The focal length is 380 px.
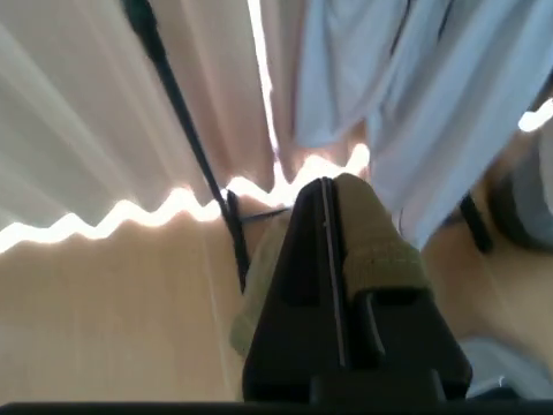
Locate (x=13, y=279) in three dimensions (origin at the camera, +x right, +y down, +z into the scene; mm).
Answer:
(-812, 223, 1226)

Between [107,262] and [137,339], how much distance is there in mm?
265

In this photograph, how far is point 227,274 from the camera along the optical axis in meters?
1.183

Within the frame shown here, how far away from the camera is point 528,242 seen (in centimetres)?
102.1

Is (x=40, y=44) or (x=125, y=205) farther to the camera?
(x=125, y=205)

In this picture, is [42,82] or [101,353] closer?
[42,82]

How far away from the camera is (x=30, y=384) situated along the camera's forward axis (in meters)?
1.105

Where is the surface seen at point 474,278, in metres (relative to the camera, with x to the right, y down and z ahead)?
(0.582, 0.209, 1.064)

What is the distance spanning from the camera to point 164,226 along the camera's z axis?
125.8cm

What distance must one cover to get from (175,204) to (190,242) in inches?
5.68

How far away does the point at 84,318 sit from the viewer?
1.165m

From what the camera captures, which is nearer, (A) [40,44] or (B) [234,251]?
(A) [40,44]

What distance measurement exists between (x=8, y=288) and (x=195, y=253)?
0.575m

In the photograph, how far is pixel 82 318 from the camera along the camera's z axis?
45.87 inches

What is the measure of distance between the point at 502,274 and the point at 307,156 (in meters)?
0.677

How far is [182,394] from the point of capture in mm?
1051

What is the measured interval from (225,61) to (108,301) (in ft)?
2.733

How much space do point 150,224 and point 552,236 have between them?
46.02 inches

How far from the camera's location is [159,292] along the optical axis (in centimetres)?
118.0

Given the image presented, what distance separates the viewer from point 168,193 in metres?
1.158

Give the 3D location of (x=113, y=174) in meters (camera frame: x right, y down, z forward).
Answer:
(-0.416, -0.085, 1.003)
